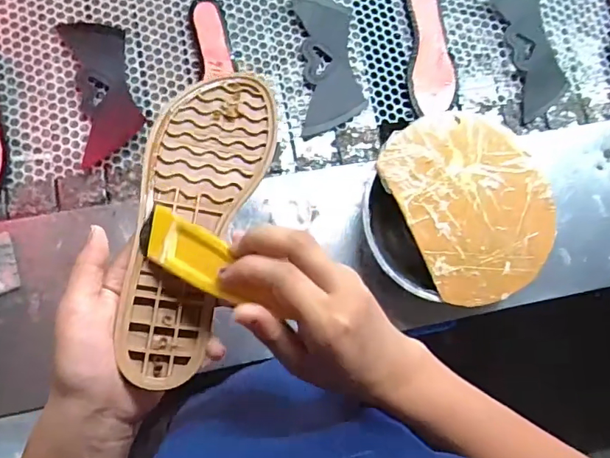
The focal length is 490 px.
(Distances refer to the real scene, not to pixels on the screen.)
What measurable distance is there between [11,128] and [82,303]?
0.51 metres

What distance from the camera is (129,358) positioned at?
0.30m

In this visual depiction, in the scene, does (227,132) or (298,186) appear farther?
(298,186)

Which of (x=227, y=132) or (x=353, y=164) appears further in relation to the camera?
(x=353, y=164)

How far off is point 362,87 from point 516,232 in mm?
300

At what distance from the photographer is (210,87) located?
1.299 ft

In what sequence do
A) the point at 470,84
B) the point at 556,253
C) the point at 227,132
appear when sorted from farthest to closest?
the point at 470,84, the point at 556,253, the point at 227,132

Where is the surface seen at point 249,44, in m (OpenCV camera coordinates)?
(-0.083, -0.274, 0.728)

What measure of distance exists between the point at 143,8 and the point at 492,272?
2.016 ft

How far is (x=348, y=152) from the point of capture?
0.72m

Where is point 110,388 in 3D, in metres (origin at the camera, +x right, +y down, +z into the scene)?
(-0.114, 0.093, 0.290)

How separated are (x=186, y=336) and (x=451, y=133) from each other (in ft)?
1.48

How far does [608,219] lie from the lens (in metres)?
0.70

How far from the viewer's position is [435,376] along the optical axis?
32.6cm

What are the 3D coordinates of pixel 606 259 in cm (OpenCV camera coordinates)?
(42.4, 4.3, 68.9)

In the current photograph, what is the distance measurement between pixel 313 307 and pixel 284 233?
4.5 cm

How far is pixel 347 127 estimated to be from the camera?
71.8 centimetres

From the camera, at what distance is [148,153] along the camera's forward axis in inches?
13.96

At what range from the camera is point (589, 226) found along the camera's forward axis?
0.68 m

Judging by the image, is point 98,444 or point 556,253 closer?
point 98,444

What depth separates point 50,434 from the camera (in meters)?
0.29

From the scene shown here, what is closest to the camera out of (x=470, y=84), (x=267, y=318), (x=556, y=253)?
(x=267, y=318)

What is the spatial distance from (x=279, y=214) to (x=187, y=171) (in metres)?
0.30
